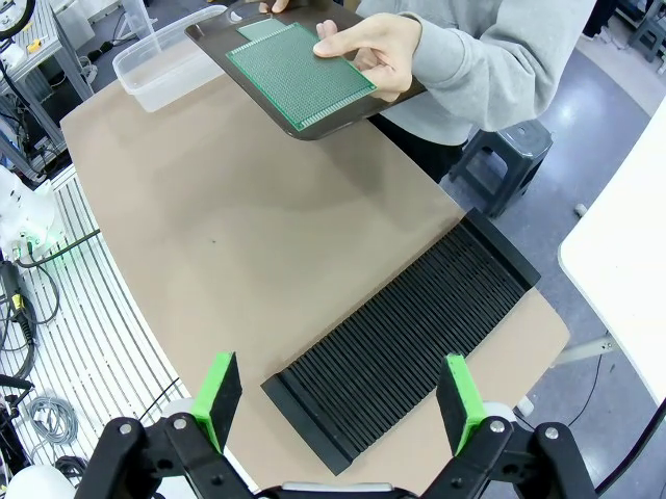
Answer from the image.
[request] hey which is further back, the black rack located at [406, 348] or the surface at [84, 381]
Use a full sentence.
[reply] Comparing the black rack located at [406, 348] with the surface at [84, 381], the object at greater depth is the surface at [84, 381].
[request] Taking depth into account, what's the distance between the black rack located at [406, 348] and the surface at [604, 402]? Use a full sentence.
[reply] The direct distance between the black rack located at [406, 348] and the surface at [604, 402] works out to 1498 mm.
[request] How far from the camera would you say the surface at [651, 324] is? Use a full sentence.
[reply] In this image, the depth of the surface at [651, 324] is roughly 603 mm.
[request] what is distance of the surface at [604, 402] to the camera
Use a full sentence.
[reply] The distance between the camera and the surface at [604, 402] comes out to 1341 mm.
